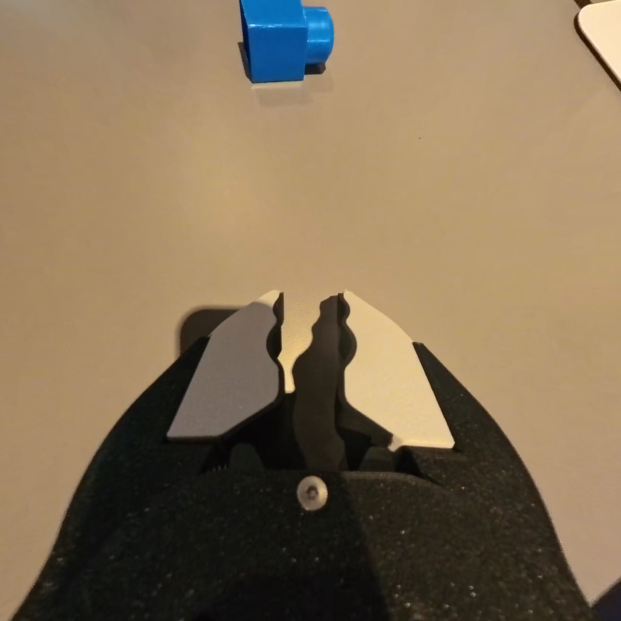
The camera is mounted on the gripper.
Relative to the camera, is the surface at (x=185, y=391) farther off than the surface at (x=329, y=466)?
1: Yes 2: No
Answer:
2
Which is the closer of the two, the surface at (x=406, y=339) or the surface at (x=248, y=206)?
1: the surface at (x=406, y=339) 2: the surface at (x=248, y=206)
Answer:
1
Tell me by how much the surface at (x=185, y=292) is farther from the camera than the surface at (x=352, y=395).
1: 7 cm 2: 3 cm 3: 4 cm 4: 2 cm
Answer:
1
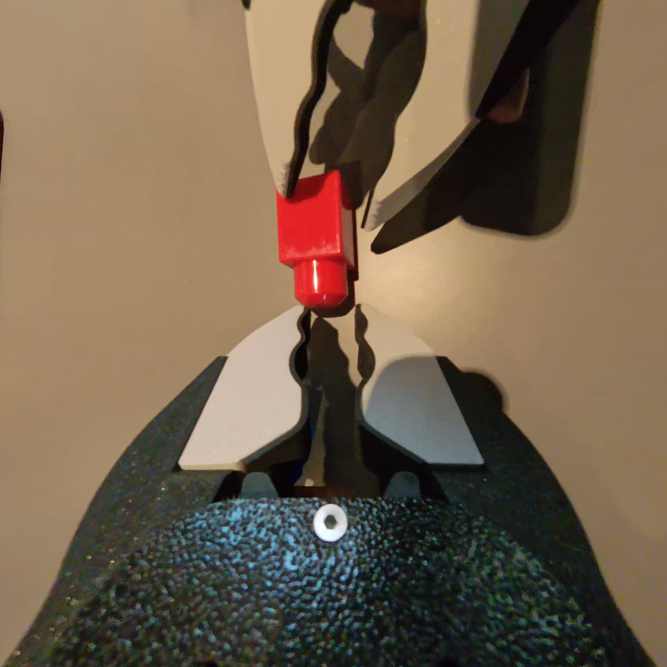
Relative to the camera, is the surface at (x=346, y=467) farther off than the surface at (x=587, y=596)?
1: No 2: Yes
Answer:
2
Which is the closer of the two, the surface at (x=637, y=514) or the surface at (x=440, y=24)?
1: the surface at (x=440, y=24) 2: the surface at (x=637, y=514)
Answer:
1
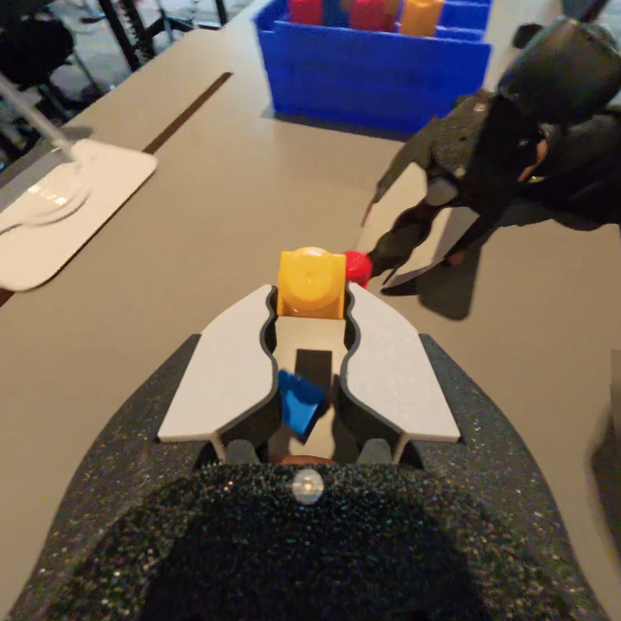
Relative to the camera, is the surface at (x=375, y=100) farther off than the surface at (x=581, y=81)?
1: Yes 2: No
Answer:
1
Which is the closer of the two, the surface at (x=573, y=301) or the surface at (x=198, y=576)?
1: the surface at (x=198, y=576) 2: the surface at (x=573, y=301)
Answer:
1
